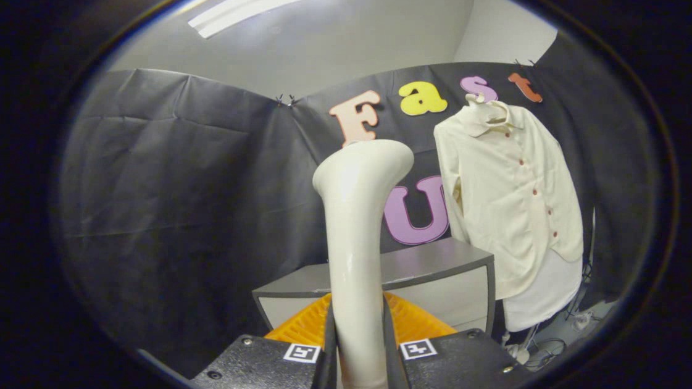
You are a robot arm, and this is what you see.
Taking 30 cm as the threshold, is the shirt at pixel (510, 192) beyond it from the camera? Yes.
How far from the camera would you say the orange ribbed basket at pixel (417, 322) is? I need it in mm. 85 mm.
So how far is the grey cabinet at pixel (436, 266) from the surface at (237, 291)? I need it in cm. 55.9 cm.
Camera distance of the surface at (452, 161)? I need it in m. 0.458 m.
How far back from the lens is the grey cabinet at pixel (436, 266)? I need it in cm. 33.8 cm.
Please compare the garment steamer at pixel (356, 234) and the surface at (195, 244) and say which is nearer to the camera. The garment steamer at pixel (356, 234).
